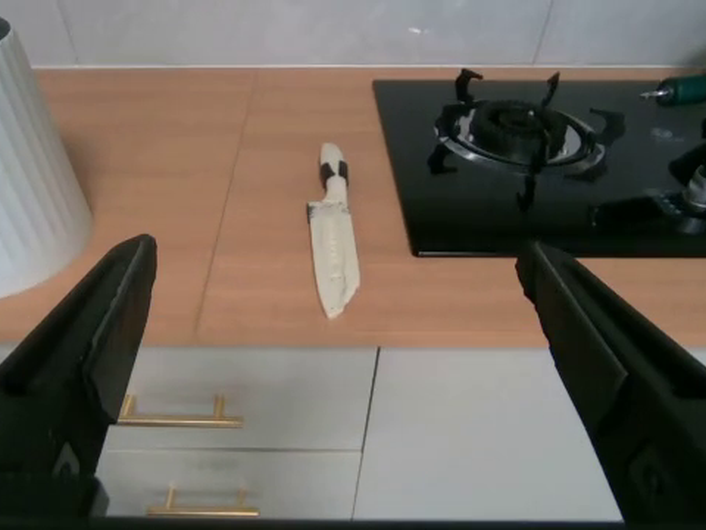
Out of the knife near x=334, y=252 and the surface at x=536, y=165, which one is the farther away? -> the surface at x=536, y=165
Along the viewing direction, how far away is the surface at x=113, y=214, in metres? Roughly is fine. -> about 0.49 m
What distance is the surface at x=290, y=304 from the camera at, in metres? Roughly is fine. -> about 0.41 m
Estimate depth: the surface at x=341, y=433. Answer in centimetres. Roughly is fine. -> about 55 cm
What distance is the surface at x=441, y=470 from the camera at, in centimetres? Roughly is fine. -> about 63 cm
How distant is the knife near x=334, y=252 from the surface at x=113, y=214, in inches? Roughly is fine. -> about 10 in
